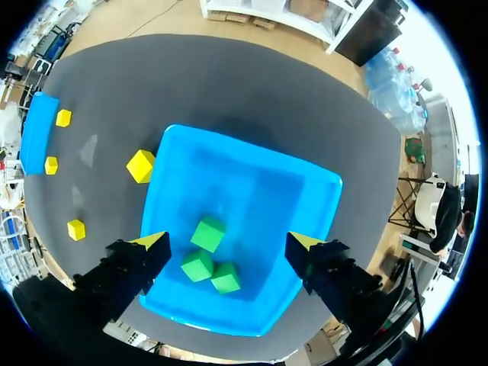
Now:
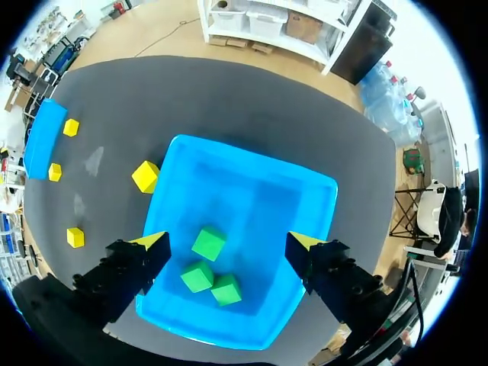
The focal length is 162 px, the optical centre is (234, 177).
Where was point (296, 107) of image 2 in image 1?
[301, 89]
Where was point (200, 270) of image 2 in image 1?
[199, 260]
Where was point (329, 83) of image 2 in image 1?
[333, 63]
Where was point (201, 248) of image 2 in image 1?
[200, 239]
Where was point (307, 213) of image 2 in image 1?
[308, 206]
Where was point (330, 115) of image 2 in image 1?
[337, 100]
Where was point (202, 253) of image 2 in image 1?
[201, 245]
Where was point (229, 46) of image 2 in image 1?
[228, 21]
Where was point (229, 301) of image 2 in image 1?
[228, 290]
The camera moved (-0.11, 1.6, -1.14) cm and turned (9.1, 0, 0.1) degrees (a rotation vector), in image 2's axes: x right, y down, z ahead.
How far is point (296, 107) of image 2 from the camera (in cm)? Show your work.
In image 1: (301, 89)
Lens distortion: too large to triangulate
Estimated depth ≈ 22.3 cm
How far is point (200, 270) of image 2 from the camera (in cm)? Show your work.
In image 1: (199, 260)
Lens distortion: too large to triangulate
Estimated depth ≈ 16.0 cm
